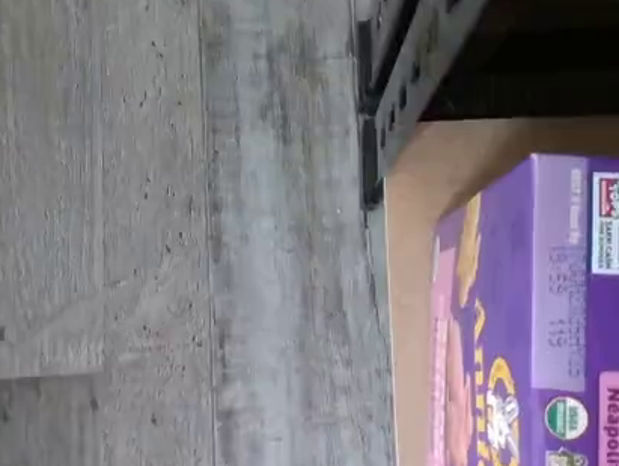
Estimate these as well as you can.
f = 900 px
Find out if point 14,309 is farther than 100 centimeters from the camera No
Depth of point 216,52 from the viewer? About 50.8 centimeters
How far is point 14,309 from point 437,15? About 31.7 centimeters
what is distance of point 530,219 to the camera About 22.7 centimeters
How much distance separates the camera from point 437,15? About 25.8 centimeters
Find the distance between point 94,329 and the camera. About 48.7 centimeters
